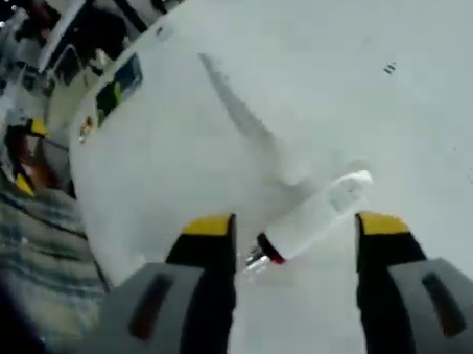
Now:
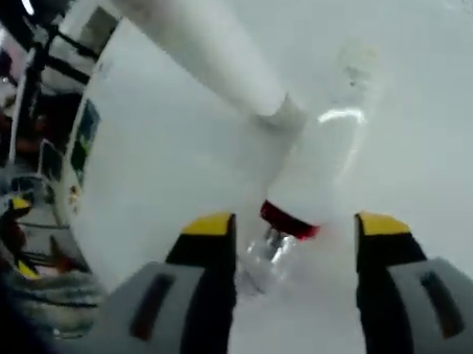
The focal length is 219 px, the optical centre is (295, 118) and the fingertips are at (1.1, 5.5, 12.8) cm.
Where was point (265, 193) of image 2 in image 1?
[264, 226]
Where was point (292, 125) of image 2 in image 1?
[300, 188]
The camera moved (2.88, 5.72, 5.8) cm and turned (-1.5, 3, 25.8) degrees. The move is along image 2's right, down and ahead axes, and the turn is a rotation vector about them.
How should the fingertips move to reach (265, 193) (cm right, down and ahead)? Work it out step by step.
Same point in image 1: (264, 226)
Lens distortion: too large to triangulate
Depth ≈ 16.1 cm
Right of the camera ≈ -2.3 cm
Down from the camera ≈ 5.8 cm
From the fingertips = (right, down, depth) - fingertips = (-2.3, 5.8, 16.1) - (1.1, 5.5, 12.8) = (-3.4, 0.3, 3.3) cm
Between the fingers? no
